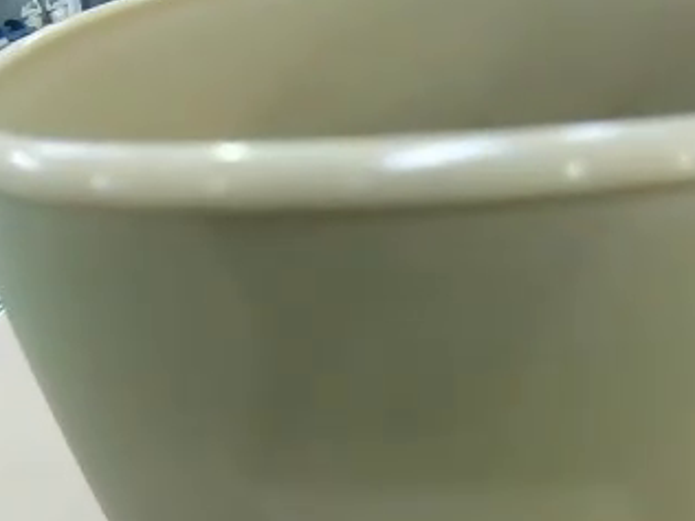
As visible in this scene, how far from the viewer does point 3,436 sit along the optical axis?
0.280 m

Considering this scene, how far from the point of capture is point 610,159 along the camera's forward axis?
4.0cm

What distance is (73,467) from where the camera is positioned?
259 mm

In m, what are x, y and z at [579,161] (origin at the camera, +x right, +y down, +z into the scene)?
(0.012, -0.005, 0.040)

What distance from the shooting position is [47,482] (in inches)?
9.99

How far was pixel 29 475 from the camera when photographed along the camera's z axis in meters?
0.258

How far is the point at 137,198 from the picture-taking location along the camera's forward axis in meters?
0.043

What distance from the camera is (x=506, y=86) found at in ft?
0.344

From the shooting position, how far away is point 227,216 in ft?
0.139

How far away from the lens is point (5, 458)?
10.52 inches
